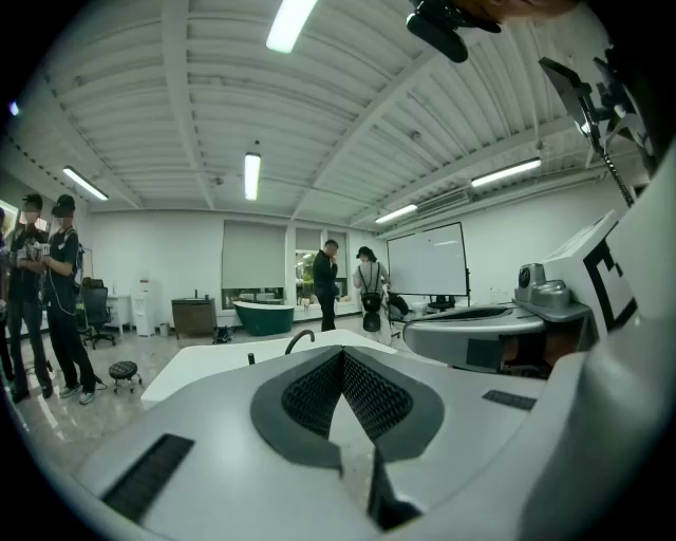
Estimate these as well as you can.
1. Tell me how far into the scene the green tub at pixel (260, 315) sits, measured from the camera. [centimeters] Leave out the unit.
283.4
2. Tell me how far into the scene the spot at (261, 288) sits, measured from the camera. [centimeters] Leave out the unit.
368.6
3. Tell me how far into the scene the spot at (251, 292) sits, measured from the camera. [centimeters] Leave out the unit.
356.7
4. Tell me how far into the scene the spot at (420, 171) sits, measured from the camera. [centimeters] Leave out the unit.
235.7
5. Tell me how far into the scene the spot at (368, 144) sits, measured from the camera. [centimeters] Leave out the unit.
182.4
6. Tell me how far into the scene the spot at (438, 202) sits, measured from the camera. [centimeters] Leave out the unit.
305.4
